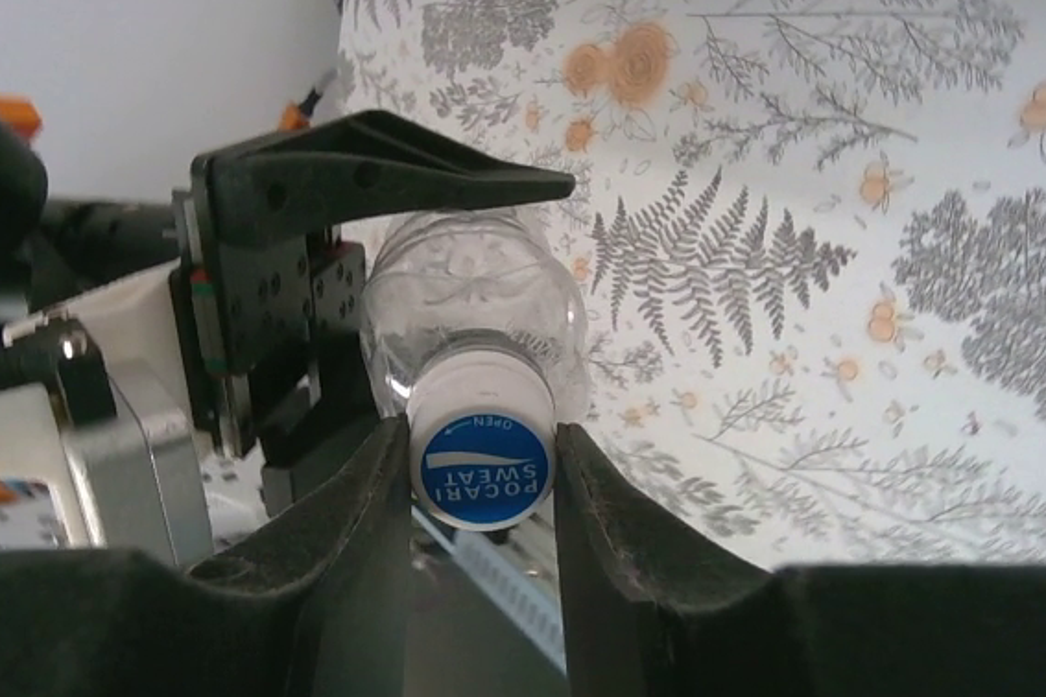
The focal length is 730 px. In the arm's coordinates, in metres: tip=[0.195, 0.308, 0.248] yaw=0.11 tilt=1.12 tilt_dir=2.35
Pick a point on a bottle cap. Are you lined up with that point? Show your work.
Bottle cap: at (482, 454)
Going straight down, the gripper lands at: (487, 433)
Offset right in the image ≈ 0.024 m
Offset up in the image ≈ 0.003 m
Image right, in the arm's axes = (cos(yaw), sin(yaw)) = (cos(0.11), sin(0.11)) = (0.994, 0.110)
Image up, in the arm's axes = (-sin(yaw), cos(yaw)) = (-0.110, 0.994)
Move = offset right × image right + offset up × image up = 0.024 × (0.994, 0.110) + 0.003 × (-0.110, 0.994) = (0.024, 0.006) m
Target = tip + move = (0.195, 0.308) + (0.024, 0.006) = (0.219, 0.314) m
Length of the move = √(0.024² + 0.006²) = 0.025 m
Lined up (within 0.02 m)? 0.025 ≥ 0.02, so no
